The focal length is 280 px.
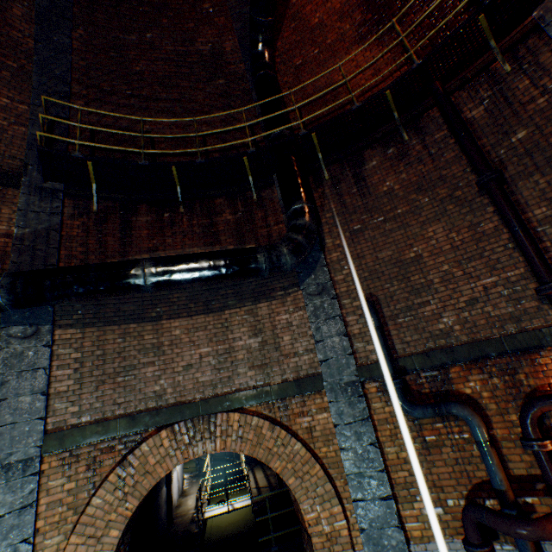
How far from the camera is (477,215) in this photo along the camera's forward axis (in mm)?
5070

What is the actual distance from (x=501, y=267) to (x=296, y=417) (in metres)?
4.56

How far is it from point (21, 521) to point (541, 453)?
7357 mm

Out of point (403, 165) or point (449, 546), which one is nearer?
point (449, 546)

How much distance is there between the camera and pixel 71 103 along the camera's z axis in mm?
6691

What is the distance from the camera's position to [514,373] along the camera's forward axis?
441cm

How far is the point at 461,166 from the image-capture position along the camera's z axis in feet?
17.6

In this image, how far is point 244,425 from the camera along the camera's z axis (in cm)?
519

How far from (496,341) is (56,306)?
7824 mm

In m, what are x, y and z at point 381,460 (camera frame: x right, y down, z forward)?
(1.81, 3.15, 4.73)

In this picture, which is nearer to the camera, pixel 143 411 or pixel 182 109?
pixel 143 411

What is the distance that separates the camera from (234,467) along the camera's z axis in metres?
17.4

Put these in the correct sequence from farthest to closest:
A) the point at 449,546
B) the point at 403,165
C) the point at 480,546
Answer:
the point at 403,165 → the point at 449,546 → the point at 480,546

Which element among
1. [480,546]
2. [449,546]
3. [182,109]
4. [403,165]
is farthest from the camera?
[182,109]

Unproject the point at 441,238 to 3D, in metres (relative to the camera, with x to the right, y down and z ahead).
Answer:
(3.20, -0.73, 5.36)

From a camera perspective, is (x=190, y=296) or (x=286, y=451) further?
(x=190, y=296)

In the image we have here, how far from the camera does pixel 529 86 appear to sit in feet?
15.6

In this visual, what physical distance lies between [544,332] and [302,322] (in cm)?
393

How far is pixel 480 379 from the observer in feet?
15.2

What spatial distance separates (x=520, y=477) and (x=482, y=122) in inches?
237

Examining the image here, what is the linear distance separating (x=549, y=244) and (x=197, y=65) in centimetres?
907

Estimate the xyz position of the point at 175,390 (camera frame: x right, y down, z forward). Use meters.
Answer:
(-1.96, 2.22, 5.37)

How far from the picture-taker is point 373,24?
662 cm
